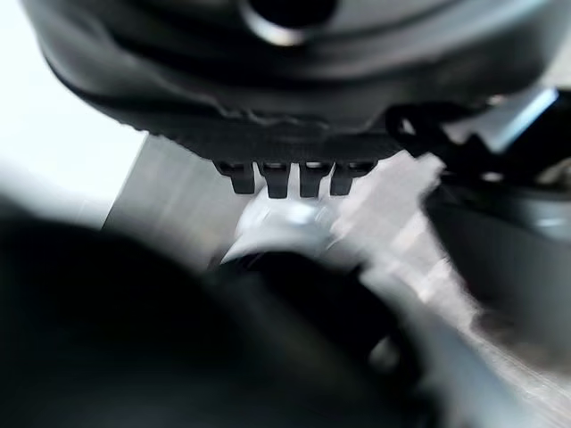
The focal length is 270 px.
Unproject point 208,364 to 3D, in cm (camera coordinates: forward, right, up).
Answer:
(9.3, -3.2, -4.8)

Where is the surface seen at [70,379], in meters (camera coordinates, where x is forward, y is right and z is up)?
(0.072, -0.063, -0.042)

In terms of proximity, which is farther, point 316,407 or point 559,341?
point 316,407

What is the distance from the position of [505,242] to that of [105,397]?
0.331 feet

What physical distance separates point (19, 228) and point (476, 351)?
0.24m

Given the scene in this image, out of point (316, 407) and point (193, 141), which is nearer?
point (193, 141)

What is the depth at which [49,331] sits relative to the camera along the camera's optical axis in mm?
80

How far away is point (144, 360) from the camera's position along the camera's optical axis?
0.278 ft

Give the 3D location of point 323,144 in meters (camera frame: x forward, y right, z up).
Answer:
(0.061, 0.006, 0.019)

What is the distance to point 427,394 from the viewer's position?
0.398 ft

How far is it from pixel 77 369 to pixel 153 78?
0.08 metres

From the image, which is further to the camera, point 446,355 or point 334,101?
point 446,355

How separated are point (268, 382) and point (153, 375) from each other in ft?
0.13

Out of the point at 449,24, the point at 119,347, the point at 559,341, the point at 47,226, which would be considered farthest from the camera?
the point at 47,226

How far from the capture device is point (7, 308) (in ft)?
0.26

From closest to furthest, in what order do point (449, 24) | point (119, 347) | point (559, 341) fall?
point (449, 24) < point (559, 341) < point (119, 347)

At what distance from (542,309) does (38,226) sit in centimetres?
17.3

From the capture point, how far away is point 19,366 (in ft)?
0.22

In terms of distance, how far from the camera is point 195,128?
0.184 feet

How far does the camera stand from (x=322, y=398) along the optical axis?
0.10m

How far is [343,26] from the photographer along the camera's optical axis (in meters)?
0.03

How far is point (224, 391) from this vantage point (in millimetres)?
87

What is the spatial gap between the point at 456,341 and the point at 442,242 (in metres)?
0.13
